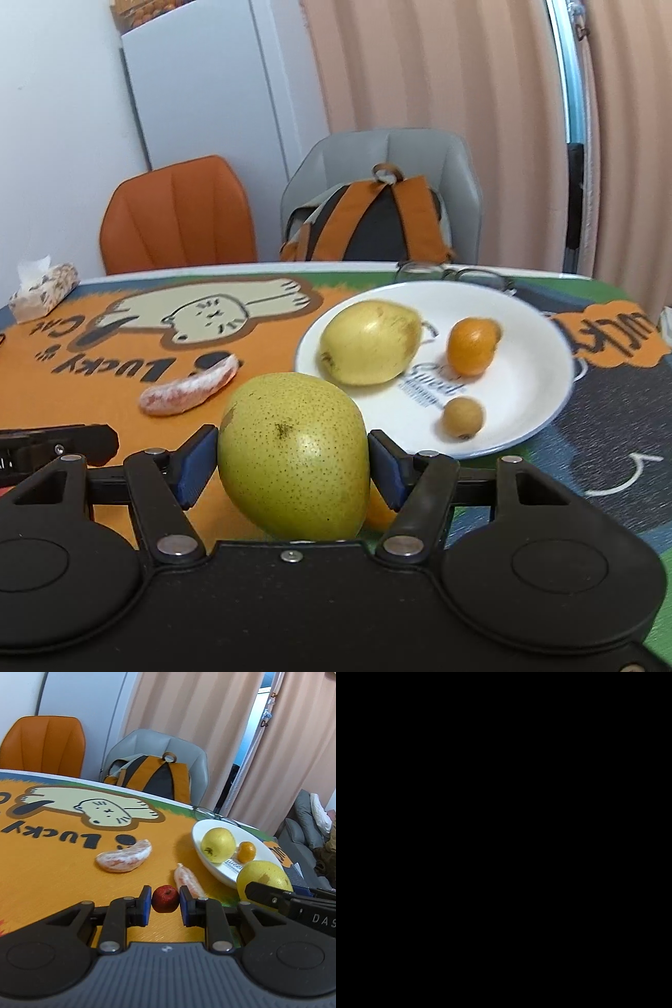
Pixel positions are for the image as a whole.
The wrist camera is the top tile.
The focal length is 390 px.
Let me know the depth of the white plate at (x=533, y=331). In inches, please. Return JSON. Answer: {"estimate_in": 10.4}
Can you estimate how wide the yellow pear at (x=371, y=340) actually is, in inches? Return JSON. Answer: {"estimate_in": 2.8}
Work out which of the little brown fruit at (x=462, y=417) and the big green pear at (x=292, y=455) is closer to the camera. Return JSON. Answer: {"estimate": "big green pear"}
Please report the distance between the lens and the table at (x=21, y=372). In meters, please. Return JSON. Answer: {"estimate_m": 0.434}
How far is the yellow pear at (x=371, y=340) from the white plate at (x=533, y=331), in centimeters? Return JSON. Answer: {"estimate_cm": 14.0}
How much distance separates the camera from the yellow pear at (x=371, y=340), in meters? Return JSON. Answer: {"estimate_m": 0.257}
